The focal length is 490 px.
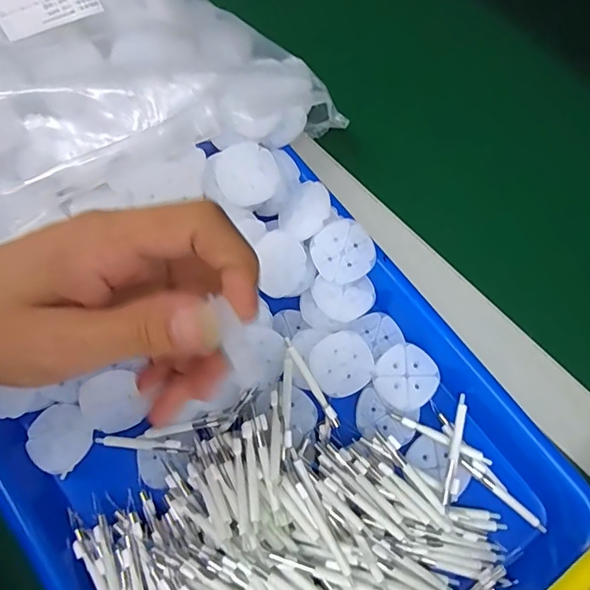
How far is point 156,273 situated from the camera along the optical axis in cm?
19.4

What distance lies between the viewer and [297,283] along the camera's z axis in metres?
0.29

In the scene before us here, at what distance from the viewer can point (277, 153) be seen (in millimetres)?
312

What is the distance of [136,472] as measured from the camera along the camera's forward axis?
0.931 ft

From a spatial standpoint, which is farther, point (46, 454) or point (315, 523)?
point (46, 454)

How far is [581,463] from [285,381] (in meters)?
0.19

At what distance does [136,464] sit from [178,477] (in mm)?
29

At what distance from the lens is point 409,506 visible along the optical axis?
0.26 metres

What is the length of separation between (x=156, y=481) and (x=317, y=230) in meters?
0.17

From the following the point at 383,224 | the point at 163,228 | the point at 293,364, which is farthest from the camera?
the point at 383,224

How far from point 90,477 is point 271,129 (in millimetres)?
227

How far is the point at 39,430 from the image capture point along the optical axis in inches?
11.37

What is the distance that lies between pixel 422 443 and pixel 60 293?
0.677 ft

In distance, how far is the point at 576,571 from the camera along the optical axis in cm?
23.8

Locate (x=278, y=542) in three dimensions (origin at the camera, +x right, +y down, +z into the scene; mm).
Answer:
(-8, 123, 245)

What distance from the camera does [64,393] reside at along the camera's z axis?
29.1 cm

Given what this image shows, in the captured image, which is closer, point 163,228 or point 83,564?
point 163,228

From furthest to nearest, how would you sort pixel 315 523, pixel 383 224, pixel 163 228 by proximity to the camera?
pixel 383 224 > pixel 315 523 > pixel 163 228

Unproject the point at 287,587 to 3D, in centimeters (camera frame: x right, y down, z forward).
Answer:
(-0.3, 14.0, 23.7)

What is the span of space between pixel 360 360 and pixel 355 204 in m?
0.12

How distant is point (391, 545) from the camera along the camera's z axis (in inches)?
10.00

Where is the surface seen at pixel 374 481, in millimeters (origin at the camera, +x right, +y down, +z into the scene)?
(44, 102, 269)

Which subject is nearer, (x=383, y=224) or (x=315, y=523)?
(x=315, y=523)
